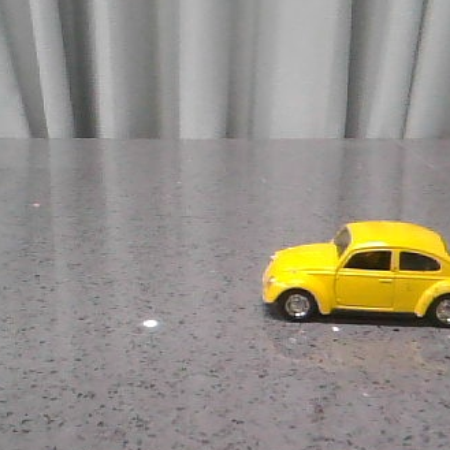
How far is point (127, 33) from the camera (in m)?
0.738
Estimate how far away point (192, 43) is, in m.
0.717
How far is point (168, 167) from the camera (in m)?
0.872
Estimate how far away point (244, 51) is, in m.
0.797
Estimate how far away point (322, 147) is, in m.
0.750
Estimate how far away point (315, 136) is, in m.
0.748
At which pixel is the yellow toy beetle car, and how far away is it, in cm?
(408, 268), 30.4 cm
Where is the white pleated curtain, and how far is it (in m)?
(25, 62), 0.791 m
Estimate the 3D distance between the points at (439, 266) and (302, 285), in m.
0.062
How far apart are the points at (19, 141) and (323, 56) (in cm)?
34.5
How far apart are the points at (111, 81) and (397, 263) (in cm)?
53.6
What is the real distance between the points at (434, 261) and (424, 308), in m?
0.021
